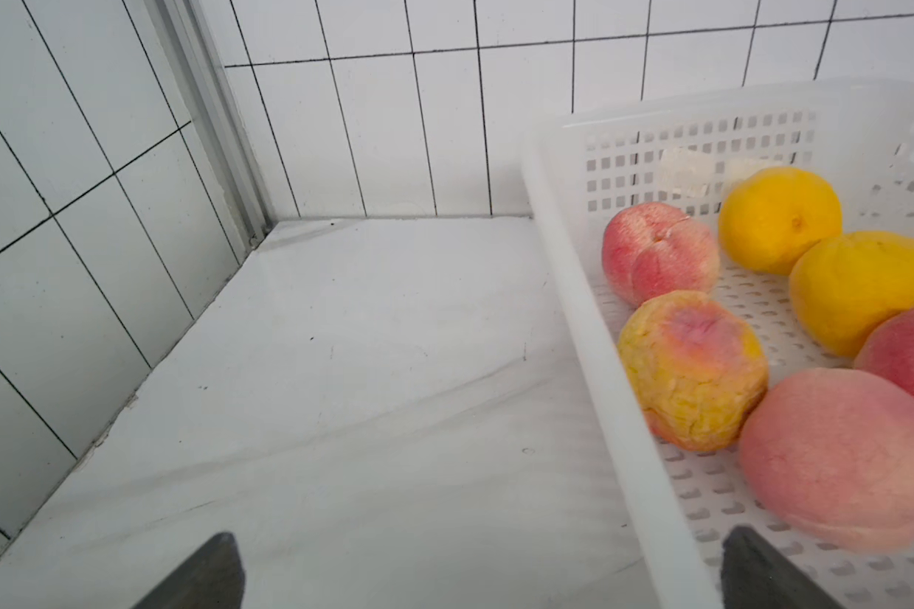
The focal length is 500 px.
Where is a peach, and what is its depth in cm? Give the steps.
Position in the image: (847, 458)
Endpoints: (803, 531), (893, 385)
Size in the image = √((893 − 803)² + (531 − 385)²) = 172 px
Real size ≈ 6.3 cm
Distance = focal length × real size / size in the image = 500 × 6.3 / 172 = 18.3 cm
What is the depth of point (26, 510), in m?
0.322
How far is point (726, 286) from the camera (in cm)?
32.9
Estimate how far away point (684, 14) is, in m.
0.383
